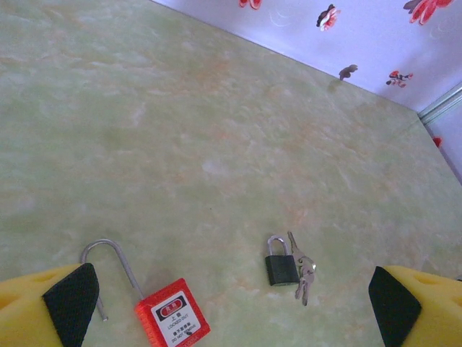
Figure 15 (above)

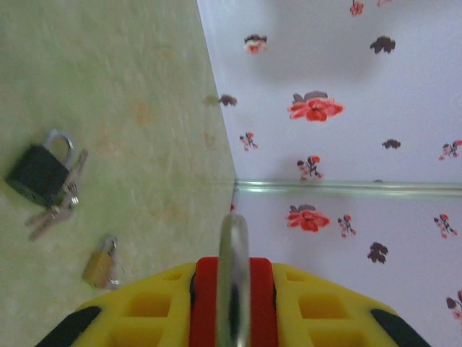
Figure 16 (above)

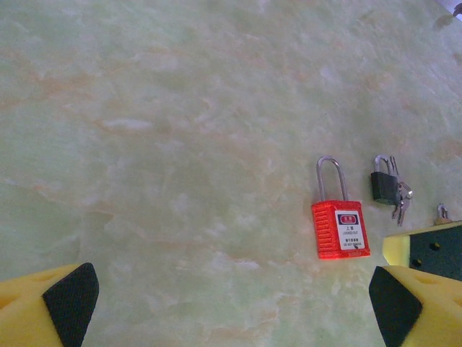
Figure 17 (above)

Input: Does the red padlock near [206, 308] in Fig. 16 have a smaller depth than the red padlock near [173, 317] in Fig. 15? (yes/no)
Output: Yes
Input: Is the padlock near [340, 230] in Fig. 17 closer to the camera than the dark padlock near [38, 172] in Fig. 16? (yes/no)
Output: No
